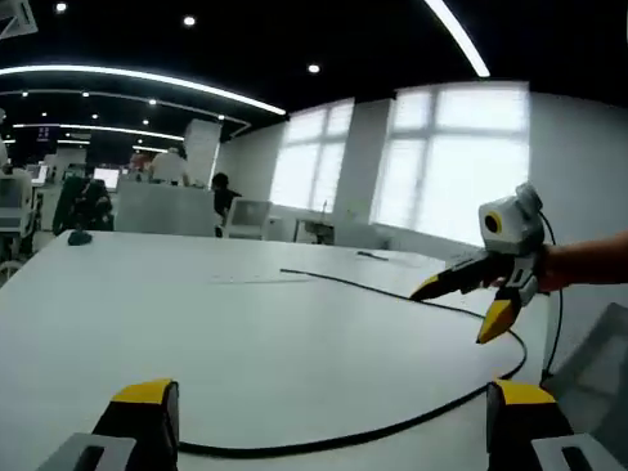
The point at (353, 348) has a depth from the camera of 36.0 centimetres.
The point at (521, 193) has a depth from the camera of 24.5 centimetres.
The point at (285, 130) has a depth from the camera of 500.5 centimetres.
